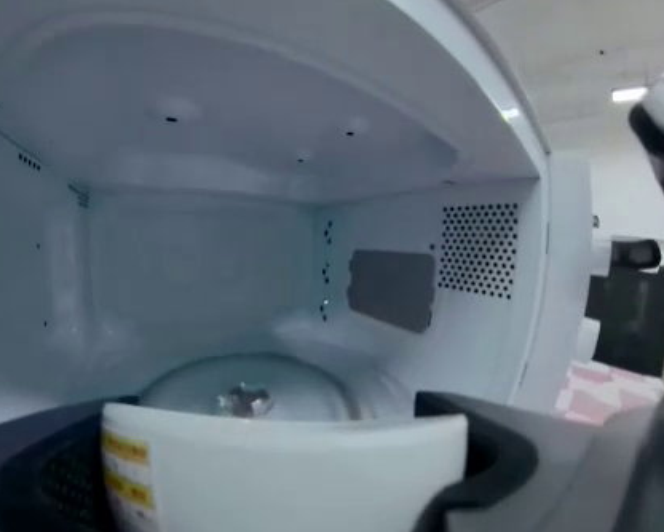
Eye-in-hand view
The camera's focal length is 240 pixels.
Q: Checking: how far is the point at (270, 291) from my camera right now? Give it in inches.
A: ~11.4 in
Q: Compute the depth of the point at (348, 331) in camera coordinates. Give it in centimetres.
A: ~27.3 cm
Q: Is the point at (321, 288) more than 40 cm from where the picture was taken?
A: nope
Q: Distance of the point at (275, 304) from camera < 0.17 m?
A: nope
